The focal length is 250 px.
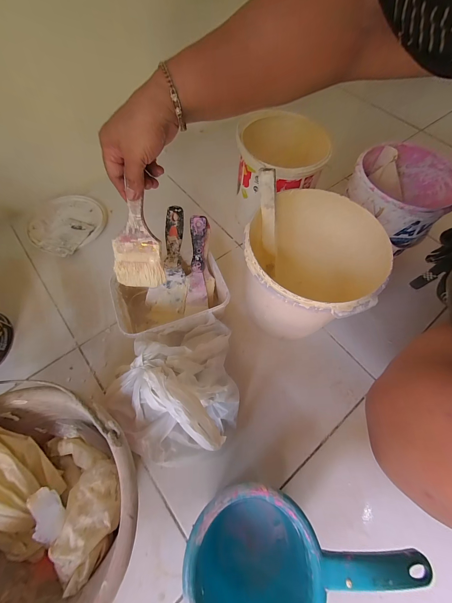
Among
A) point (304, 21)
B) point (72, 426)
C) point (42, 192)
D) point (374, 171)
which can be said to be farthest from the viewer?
point (42, 192)

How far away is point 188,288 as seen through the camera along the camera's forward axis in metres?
0.455

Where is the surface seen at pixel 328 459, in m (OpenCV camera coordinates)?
(0.168, 0.260, 0.403)

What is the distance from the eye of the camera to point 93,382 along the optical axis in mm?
438

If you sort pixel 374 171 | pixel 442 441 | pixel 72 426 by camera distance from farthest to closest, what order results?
pixel 374 171, pixel 72 426, pixel 442 441

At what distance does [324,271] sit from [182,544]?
1.592 feet

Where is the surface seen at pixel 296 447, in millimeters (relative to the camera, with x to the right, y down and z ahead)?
(116, 241, 405)

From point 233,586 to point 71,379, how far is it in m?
0.375

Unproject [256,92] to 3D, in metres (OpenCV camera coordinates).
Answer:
(0.033, -0.225, 0.264)

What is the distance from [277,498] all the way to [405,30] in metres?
0.459

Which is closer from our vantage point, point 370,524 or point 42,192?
point 370,524

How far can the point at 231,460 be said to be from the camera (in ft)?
1.286

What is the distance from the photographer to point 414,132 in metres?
0.801

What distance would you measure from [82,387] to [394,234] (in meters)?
0.624

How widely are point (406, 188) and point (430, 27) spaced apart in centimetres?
39.3

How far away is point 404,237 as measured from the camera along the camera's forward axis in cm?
44.7

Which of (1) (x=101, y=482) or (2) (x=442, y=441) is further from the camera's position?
(1) (x=101, y=482)

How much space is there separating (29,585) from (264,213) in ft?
1.827

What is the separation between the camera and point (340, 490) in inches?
15.18

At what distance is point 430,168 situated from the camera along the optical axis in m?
0.471

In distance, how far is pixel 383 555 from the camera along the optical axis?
0.261 m

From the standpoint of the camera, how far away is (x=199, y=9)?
1.823ft

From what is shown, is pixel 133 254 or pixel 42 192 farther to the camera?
pixel 42 192
